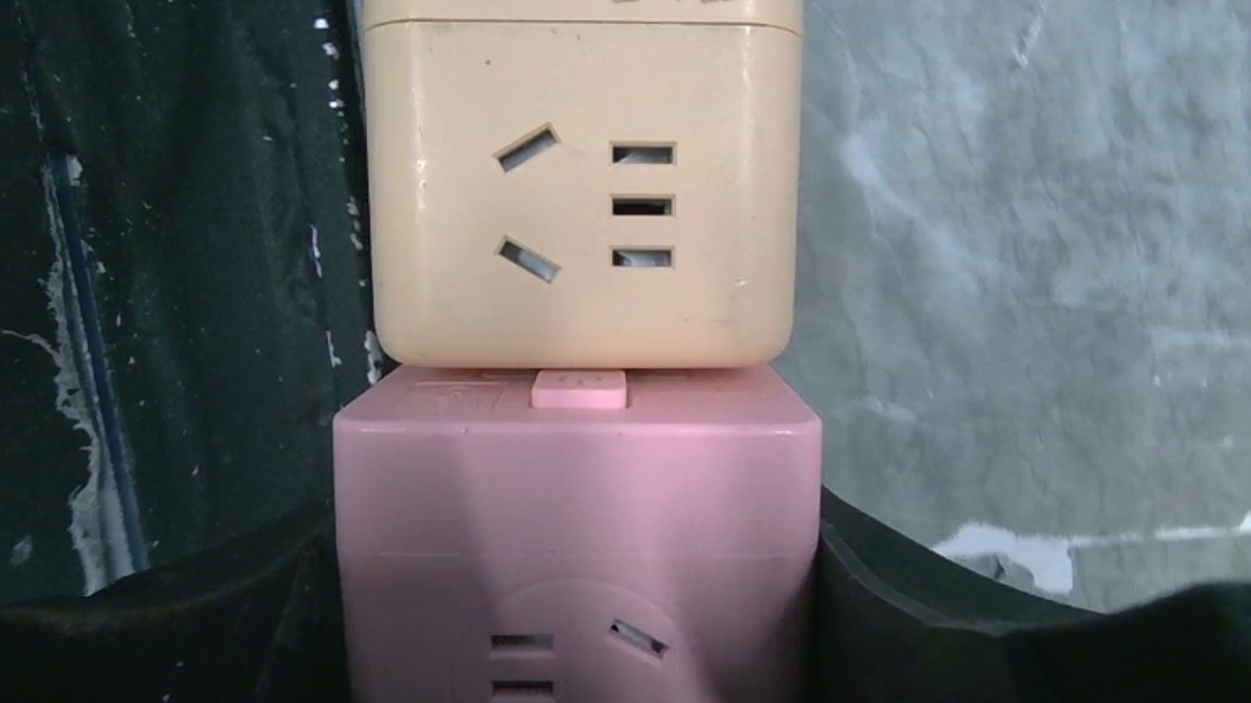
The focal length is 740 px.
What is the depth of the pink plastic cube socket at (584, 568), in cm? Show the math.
Physical size ≈ 5.4 cm
Edge pixels: (342, 568), (808, 568)
Size in the image = 808 − 342 = 466 px
Depth = focal length × physical size ÷ size in the image = 740 × 5.4 ÷ 466 = 8.6 cm
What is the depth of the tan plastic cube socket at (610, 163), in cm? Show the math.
Physical size ≈ 5.3 cm
Edge pixels: (371, 163), (797, 163)
Size in the image = 797 − 371 = 426 px
Depth = focal length × physical size ÷ size in the image = 740 × 5.3 ÷ 426 = 9.2 cm
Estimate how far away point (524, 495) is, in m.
0.083
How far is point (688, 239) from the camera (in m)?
0.090
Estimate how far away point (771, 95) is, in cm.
8.9
